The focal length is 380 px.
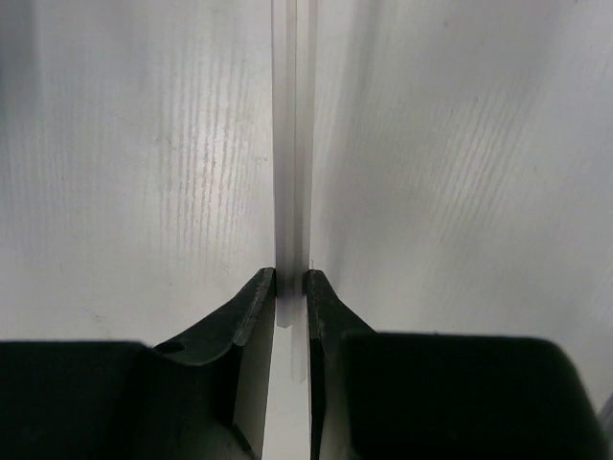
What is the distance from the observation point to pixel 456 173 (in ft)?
0.61

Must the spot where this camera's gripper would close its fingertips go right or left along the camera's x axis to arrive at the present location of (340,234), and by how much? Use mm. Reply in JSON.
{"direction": "right", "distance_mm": 26}

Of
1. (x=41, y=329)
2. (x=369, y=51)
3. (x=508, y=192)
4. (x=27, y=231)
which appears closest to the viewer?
(x=369, y=51)

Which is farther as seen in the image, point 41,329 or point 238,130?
point 41,329

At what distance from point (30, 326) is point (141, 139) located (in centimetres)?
15.2

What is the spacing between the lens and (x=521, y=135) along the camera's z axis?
6.96 inches

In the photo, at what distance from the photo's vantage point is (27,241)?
0.21 metres

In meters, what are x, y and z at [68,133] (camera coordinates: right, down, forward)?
(-0.119, -0.052, 0.189)

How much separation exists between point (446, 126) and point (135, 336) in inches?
8.62

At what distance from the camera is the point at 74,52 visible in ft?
0.57

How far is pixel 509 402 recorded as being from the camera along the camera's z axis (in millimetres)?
30

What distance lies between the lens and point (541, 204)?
0.19 m

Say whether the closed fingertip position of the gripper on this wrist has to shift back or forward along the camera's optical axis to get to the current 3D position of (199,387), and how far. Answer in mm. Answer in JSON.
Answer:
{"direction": "back", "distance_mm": 101}

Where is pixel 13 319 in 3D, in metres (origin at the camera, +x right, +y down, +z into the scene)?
(-0.186, 0.054, 0.238)

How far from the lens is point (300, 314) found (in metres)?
0.15

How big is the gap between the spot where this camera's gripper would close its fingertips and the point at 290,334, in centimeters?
9.3

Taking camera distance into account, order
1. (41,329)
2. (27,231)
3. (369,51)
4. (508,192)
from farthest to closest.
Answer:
(41,329) → (27,231) → (508,192) → (369,51)

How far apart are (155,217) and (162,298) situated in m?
0.05

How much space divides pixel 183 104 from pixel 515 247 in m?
0.19

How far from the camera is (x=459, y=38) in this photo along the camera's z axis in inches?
6.41

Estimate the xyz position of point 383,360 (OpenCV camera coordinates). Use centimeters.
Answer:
(0.7, 1.1, 3.3)

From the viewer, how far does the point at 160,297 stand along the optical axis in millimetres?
225

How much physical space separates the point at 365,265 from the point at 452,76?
103 millimetres

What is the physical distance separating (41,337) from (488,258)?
28.1 centimetres

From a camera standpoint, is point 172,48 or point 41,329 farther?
point 41,329

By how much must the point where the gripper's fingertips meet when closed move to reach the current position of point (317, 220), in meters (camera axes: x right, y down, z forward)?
(0.013, -0.025, 0.051)
